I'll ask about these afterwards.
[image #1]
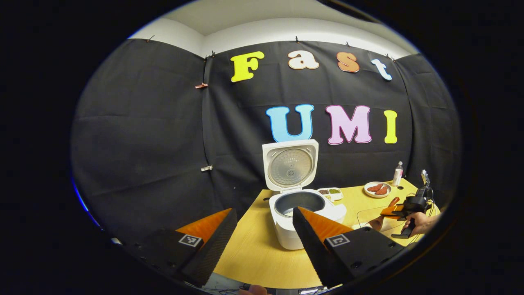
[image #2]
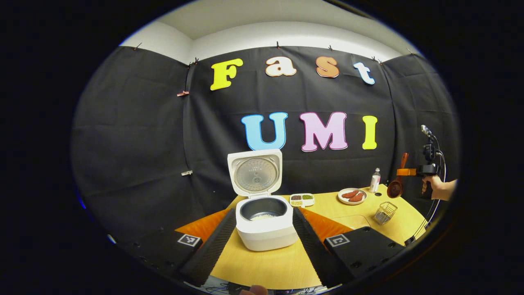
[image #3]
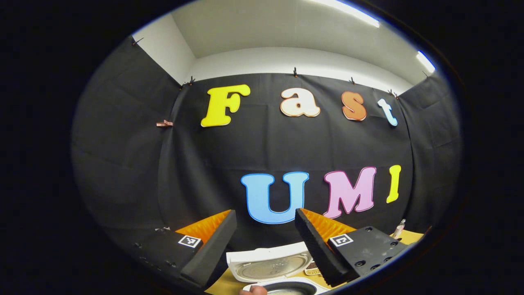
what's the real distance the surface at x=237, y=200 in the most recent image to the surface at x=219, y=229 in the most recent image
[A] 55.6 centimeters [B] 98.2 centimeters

A

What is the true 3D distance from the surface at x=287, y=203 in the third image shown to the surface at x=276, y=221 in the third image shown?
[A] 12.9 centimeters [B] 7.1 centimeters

A

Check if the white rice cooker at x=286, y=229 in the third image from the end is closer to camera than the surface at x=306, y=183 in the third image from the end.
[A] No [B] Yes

B

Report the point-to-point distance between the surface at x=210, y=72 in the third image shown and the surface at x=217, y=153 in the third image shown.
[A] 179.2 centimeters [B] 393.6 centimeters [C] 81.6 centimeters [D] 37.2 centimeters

C

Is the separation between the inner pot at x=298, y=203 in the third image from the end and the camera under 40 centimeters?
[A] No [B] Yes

A

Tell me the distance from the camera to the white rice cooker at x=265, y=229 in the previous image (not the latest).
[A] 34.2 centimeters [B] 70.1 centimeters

A

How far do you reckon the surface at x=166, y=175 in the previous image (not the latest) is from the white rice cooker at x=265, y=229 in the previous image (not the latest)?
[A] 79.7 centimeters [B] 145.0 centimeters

A

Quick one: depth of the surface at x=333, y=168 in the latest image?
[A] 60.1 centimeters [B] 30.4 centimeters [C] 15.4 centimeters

A

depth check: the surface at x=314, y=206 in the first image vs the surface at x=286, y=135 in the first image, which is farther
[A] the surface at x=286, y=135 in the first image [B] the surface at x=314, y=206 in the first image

A

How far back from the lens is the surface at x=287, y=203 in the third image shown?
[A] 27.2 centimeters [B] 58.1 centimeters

B

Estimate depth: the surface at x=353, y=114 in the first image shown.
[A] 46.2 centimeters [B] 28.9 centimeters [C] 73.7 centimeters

C

